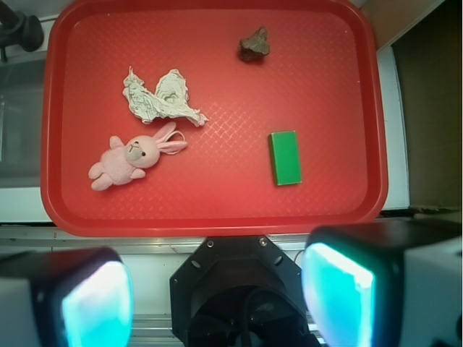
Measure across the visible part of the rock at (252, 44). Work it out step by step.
True size ≈ 3.3 cm
Opposite edges: (238, 47), (267, 42)
Apparent size = √((267 − 238)² + (47 − 42)²) = 29 px
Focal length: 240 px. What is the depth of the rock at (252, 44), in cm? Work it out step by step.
Depth = focal length × true size ÷ apparent size = 240 × 3.3 ÷ 29 = 27.3 cm
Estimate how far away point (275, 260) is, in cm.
26.4
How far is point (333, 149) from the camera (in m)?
0.291
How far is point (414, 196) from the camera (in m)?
0.290
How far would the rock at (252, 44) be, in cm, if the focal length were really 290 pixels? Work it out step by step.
Depth = focal length × true size ÷ apparent size = 290 × 3.3 ÷ 29 = 33.0 cm
